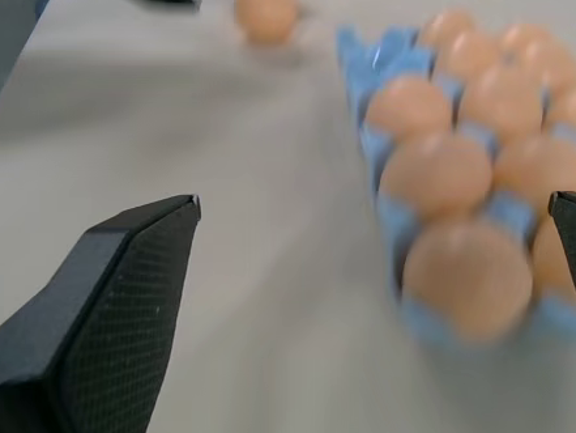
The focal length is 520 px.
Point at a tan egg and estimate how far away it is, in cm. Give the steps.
Pixel: (468, 268)
Opposite edges: (422, 234), (521, 317)
Apparent size = √((521 − 422)² + (317 − 234)²) = 129 px
True size ≈ 4.0 cm
Distance = focal length × true size / apparent size = 520 × 4.0 / 129 = 16.1 cm
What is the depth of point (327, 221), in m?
0.229
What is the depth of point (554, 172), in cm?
20.1
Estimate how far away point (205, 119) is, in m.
0.284
